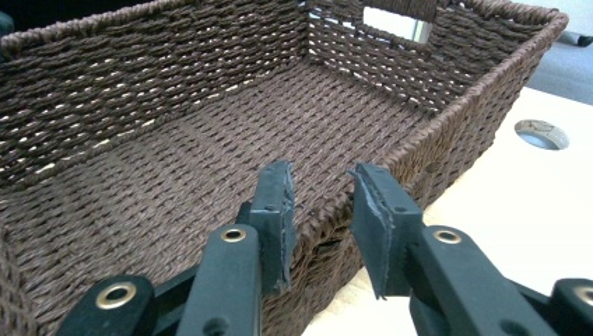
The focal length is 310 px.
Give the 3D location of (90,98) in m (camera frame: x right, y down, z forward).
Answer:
(-0.180, -0.060, 0.264)

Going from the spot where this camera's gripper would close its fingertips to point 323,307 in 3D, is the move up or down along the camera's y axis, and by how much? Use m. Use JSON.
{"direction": "down", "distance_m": 0.083}

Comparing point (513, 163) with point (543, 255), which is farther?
point (513, 163)

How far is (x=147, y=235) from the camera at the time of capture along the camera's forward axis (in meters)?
0.22

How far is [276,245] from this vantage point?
3.04 inches

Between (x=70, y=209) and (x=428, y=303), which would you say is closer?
(x=428, y=303)

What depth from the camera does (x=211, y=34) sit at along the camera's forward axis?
1.015 feet

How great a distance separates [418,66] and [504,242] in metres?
0.19

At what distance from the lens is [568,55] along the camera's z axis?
5.036 feet

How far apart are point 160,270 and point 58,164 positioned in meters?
0.15

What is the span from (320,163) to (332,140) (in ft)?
0.10

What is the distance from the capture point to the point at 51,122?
0.26m

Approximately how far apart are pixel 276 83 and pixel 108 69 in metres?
0.17

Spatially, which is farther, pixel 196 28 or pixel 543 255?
pixel 196 28

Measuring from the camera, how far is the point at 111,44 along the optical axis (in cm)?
26.4

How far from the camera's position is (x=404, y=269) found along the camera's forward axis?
0.07m

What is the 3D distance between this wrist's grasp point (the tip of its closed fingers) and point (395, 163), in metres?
0.03

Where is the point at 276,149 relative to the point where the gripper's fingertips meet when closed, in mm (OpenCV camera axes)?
(-27, -24, 173)

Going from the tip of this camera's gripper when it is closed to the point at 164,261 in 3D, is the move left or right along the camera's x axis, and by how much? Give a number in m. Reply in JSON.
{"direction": "left", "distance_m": 0.100}

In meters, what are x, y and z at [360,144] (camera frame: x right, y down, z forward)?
(0.059, -0.021, 0.282)

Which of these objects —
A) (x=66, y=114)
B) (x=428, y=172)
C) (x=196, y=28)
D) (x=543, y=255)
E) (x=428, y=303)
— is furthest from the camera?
(x=196, y=28)

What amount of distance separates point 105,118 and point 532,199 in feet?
1.25

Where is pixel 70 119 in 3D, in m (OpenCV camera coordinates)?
(-0.195, -0.042, 0.262)

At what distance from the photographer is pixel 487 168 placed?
28.1 cm

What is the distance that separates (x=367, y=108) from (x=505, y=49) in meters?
0.13

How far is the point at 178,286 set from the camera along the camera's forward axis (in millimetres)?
65

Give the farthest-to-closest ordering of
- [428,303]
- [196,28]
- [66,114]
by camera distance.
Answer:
1. [196,28]
2. [66,114]
3. [428,303]
